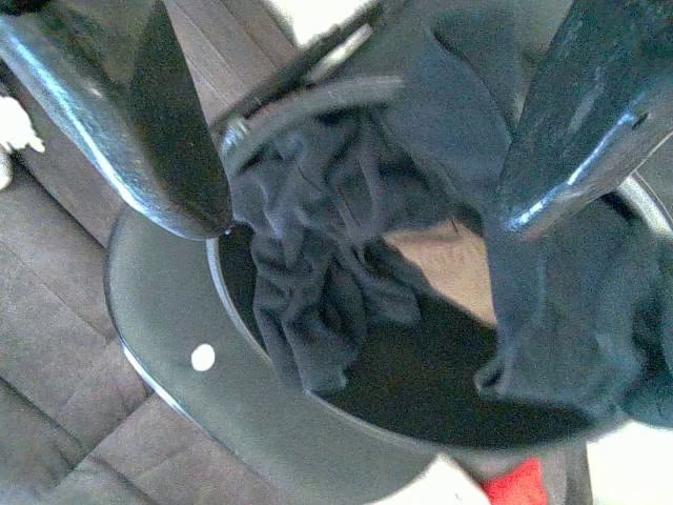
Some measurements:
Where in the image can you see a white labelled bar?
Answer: Not visible
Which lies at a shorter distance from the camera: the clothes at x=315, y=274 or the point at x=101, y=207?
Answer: clothes at x=315, y=274
